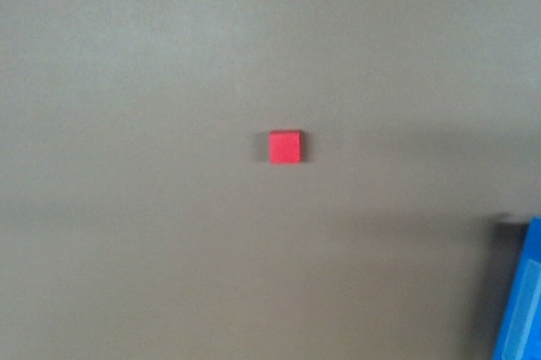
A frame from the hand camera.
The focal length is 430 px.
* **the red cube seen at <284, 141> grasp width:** 3.6 cm
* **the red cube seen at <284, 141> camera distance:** 48.5 cm
